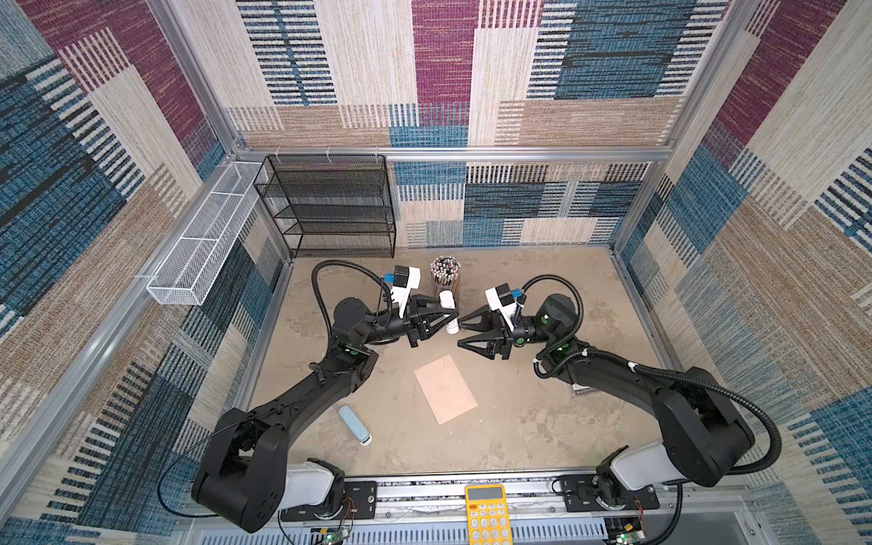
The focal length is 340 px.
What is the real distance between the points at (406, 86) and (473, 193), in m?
0.372
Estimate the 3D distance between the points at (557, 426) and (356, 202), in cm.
87.3
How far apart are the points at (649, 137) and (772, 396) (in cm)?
68.6
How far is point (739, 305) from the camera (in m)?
0.764
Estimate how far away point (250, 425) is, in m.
0.455
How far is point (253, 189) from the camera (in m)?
0.872
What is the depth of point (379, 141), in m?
0.949
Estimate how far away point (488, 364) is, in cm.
93.8
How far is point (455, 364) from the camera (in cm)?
94.2
